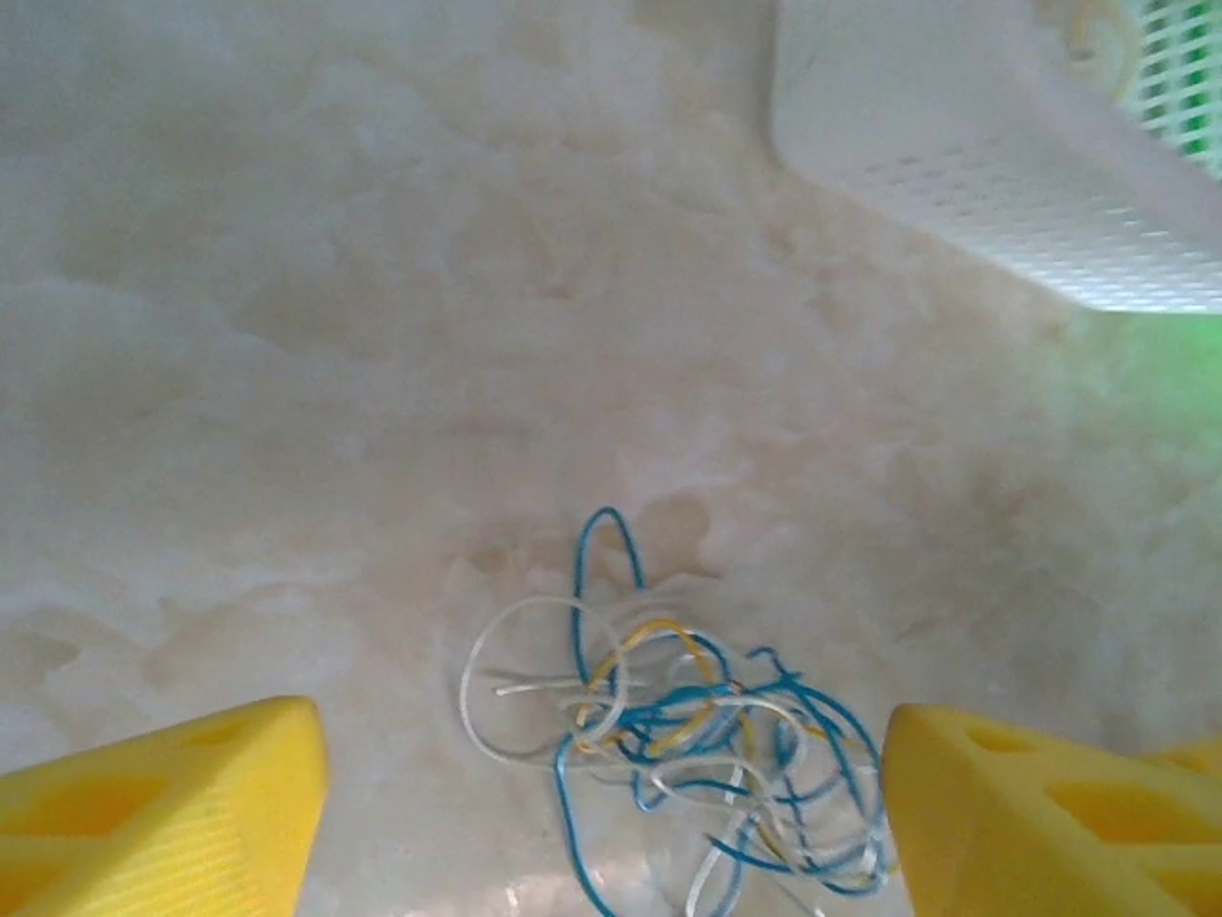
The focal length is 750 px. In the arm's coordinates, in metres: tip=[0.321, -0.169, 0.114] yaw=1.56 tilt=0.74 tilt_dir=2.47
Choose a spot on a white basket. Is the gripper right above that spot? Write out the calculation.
White basket: at (940, 109)
Going straight down, the gripper lands at: (395, 642)
Error right in the picture ~ 0.105 m
Error up in the picture ~ 0.127 m
Picture right, in the arm's axes = (cos(yaw), sin(yaw)) = (cos(1.56), sin(1.56)) = (0.011, 1.000)
Picture up, in the arm's axes = (-sin(yaw), cos(yaw)) = (-1.000, 0.011)
Move = error right * picture right + error up * picture up = 0.105 * (0.011, 1.000) + 0.127 * (-1.000, 0.011) = (-0.126, 0.106) m
Goal = tip + move = (0.321, -0.169) + (-0.126, 0.106) = (0.195, -0.063) m
Distance to move = sqrt((-0.126)**2 + 0.106**2) = 0.165 m
Lined up (within 0.02 m)? 0.165 >= 0.02, so no
